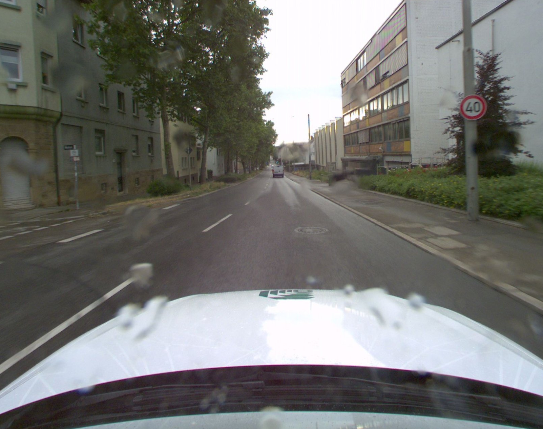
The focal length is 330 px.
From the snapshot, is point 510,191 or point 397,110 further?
point 397,110

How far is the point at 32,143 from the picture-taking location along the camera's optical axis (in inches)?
588

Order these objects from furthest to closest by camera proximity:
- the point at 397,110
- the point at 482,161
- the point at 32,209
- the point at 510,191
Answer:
the point at 397,110 > the point at 32,209 > the point at 482,161 > the point at 510,191

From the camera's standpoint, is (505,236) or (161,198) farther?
(161,198)

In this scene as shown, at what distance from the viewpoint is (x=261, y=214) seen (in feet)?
35.2

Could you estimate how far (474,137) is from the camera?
1240cm

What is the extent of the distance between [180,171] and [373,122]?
23.7 m

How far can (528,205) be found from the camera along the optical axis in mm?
7124

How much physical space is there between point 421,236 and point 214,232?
4610mm

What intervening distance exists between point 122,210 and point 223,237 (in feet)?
25.8

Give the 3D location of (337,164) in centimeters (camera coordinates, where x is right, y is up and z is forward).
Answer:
(1281, 954, 6205)

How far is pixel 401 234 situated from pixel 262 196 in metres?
11.4

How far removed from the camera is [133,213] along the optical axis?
1287cm

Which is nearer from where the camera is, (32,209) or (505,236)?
(505,236)

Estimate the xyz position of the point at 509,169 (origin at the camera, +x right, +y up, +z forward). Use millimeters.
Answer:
(9354, 1720, 12443)

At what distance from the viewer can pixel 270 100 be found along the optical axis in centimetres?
3805

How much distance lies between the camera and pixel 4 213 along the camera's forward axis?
551 inches

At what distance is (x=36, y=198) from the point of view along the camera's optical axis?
1540 centimetres

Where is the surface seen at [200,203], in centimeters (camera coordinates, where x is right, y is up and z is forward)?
(-322, 54, 1531)

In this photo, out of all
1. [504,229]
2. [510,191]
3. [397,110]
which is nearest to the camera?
[504,229]

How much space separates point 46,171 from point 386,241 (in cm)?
1629

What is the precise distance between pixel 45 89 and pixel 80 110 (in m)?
3.65

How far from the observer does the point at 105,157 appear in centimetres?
2132
